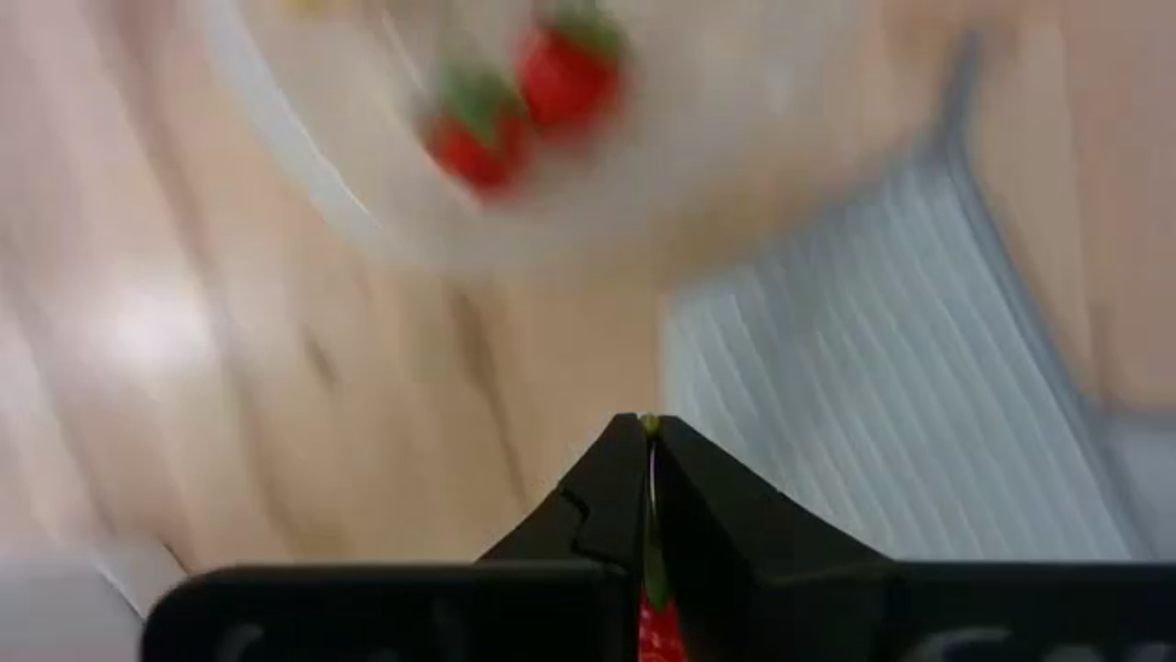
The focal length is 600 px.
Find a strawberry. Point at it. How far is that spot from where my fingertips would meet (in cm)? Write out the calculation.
Where the fingertips would meet: pixel (648, 441), depth ~ 11.0 cm
Strawberry: pixel (474, 136), depth ~ 20.3 cm
Forward = object depth - fingertip depth = 20.3 - 11.0 = 9.3 cm
Right of the fingertips ~ -5.1 cm
Down from the fingertips ~ -8.7 cm
Straight-line distance = sqrt(forward**2 + right**2 + down**2) = sqrt(9.3**2 + (-5.1)**2 + (-8.7)**2) = 13.7 cm
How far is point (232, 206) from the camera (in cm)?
25.3
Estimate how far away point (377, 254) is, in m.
0.244
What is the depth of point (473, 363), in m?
0.242
